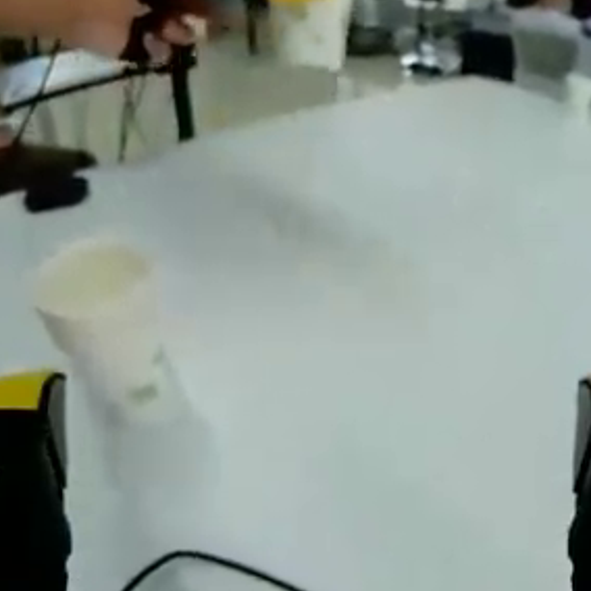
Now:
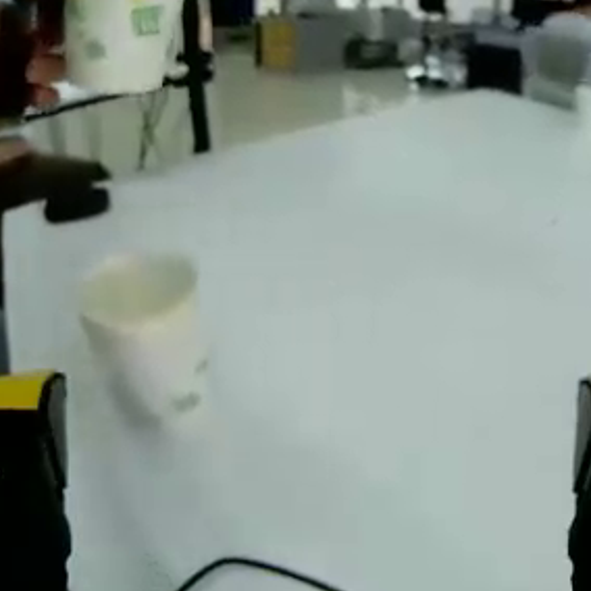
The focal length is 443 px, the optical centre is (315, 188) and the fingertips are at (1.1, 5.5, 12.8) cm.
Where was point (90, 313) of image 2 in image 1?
[47, 305]
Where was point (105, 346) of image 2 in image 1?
[62, 337]
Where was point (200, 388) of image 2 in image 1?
[158, 379]
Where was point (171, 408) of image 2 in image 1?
[128, 399]
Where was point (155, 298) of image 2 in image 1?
[112, 290]
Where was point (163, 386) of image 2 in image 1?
[120, 377]
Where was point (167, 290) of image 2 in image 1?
[124, 282]
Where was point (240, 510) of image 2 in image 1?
[197, 503]
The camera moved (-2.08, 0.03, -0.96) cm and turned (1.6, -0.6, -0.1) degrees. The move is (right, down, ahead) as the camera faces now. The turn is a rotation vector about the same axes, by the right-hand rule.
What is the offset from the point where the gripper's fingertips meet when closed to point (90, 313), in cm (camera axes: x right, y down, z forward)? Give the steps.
Same point in image 1: (47, 305)
Lens distortion: too large to triangulate
Estimated depth ≈ 21.6 cm
Right of the camera ≈ -12.5 cm
Down from the camera ≈ 6.9 cm
Offset = (right, down, depth) - fingertips = (-12.5, 6.9, 21.6) - (1.1, 5.5, 12.8) = (-13.6, 1.4, 8.8) cm
If I closed now, would that point be between the fingertips? no
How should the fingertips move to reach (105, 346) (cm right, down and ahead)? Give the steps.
Same point in image 1: (62, 337)
Lens distortion: too large to triangulate
Estimated depth ≈ 21.6 cm
Right of the camera ≈ -11.8 cm
Down from the camera ≈ 8.8 cm
Offset = (right, down, depth) - fingertips = (-11.8, 8.8, 21.6) - (1.1, 5.5, 12.8) = (-12.9, 3.3, 8.8) cm
If I closed now, would that point be between the fingertips? no
